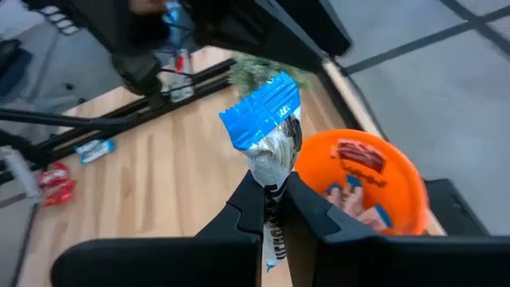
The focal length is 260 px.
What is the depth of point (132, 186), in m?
0.564
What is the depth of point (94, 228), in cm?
53.9
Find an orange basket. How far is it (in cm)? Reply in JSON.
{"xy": [340, 152], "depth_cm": 35.3}
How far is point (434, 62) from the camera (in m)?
1.464
